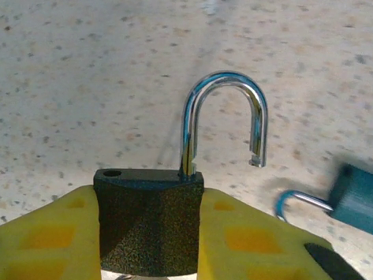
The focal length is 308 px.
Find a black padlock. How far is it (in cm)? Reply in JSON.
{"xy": [148, 216], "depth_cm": 8.3}
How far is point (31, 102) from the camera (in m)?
0.148
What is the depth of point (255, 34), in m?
0.141
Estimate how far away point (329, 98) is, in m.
0.139
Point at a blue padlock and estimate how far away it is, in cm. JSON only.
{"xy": [363, 199], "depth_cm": 12.7}
